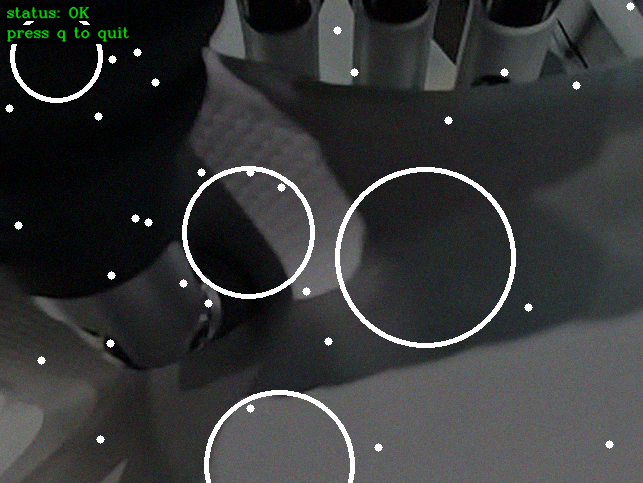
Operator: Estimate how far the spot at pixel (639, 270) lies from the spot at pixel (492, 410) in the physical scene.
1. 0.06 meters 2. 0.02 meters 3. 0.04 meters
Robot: 3
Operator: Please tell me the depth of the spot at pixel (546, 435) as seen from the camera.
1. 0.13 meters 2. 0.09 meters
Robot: 2
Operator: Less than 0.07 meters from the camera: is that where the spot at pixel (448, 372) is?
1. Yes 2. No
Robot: 2
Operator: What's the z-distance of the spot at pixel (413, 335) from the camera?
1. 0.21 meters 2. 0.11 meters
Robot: 2
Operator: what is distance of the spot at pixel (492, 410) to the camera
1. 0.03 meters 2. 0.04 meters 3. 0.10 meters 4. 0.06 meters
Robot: 3
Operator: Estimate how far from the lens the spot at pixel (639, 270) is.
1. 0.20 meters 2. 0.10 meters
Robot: 2
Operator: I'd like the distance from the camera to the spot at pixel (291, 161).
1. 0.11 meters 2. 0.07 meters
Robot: 1
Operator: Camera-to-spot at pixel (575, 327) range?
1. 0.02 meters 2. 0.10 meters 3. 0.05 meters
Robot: 2
